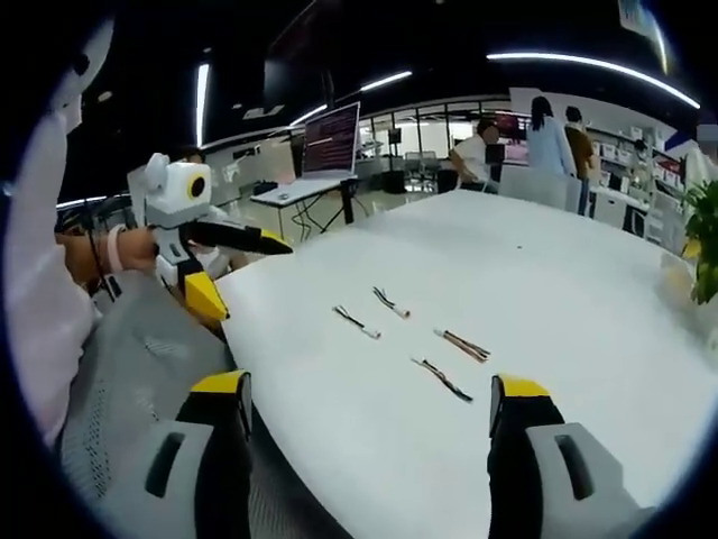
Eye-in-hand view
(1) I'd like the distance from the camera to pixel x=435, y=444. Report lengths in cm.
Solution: 16.9 centimeters
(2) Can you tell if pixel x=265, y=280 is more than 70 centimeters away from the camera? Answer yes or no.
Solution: no
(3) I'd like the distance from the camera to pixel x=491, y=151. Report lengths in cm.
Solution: 276.1 centimeters
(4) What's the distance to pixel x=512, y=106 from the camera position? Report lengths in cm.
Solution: 312.9 centimeters
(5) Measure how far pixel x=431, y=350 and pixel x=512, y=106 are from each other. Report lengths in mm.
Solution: 5245 millimeters
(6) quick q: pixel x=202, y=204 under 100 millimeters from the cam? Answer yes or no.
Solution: no
